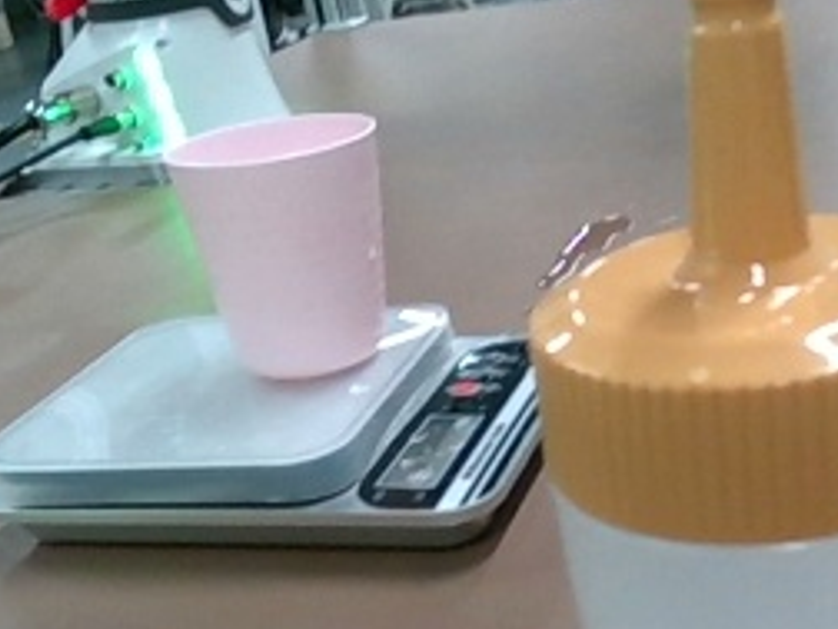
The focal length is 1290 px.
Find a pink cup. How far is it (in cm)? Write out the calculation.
Position in the image: (277, 191)
Opposite edges: (208, 261), (379, 233)
Span in the image = √((379 - 208)² + (261 - 233)²) = 173 px
Real span ≈ 6.0 cm
Distance from the camera = focal length · real span / span in the image = 1290 · 6.0 / 173 = 44.7 cm
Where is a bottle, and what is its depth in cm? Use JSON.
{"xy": [766, 374], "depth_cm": 12.5}
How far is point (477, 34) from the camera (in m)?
1.420
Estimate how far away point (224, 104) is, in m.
1.001
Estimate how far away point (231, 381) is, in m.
0.486
